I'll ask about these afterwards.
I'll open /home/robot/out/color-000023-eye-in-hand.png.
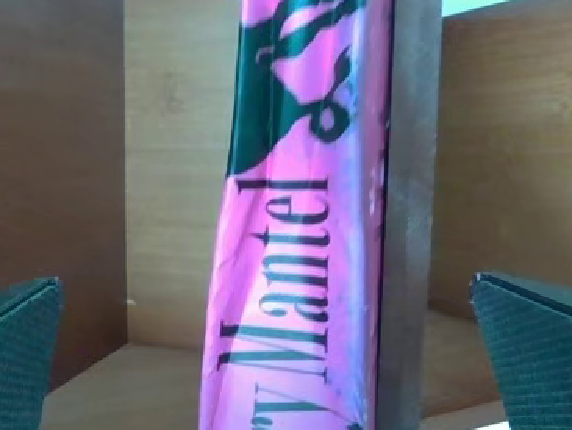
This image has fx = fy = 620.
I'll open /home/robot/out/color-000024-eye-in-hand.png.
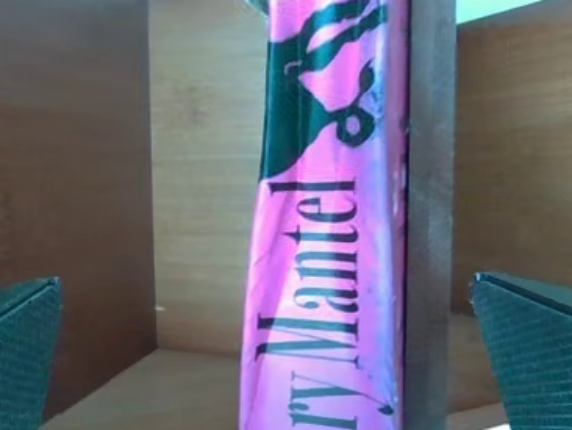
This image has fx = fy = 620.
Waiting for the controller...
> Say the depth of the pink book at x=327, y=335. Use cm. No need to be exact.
10 centimeters.
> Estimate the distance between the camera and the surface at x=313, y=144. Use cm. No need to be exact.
10 centimeters.
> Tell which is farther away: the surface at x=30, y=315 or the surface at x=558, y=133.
The surface at x=558, y=133.
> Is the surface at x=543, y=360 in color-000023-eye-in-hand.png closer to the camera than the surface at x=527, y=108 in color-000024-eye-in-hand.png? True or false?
True.
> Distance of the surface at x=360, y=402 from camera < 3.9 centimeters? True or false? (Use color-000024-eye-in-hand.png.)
False.
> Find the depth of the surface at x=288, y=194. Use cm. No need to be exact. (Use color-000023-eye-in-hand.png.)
9 centimeters.
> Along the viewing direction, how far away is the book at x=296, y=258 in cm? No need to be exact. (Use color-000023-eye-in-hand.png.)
9 centimeters.
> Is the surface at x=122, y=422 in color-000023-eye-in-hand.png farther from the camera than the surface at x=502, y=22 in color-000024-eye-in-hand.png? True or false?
False.
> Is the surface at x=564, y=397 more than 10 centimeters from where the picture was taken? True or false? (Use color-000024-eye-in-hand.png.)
False.
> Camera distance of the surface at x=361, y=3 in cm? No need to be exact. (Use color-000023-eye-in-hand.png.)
9 centimeters.
